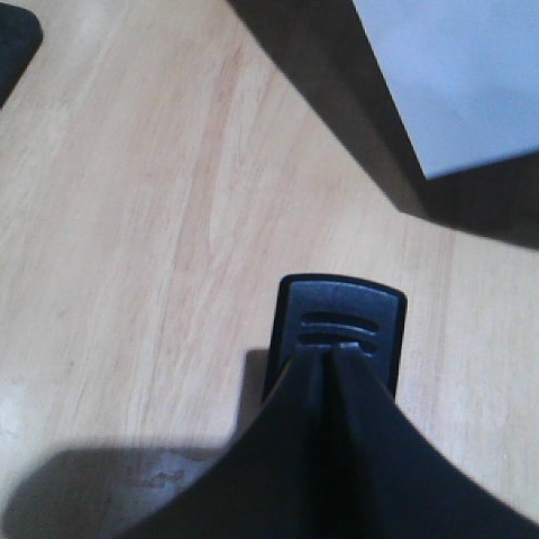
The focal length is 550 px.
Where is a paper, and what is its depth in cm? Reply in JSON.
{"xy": [518, 79], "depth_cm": 18.4}
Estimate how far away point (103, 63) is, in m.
0.26
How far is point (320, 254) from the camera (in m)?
0.23
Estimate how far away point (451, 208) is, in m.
0.24
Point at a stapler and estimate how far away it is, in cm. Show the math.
Pixel: (340, 320)
Edges: (272, 334), (401, 348)
Apparent size = sqrt((401 - 272)**2 + (348 - 334)**2) = 130 px
Actual size ~ 3.0 cm
Depth = focal length * actual size / apparent size = 550 * 3.0 / 130 = 12.7 cm
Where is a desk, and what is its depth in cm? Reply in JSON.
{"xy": [148, 225], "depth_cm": 22.9}
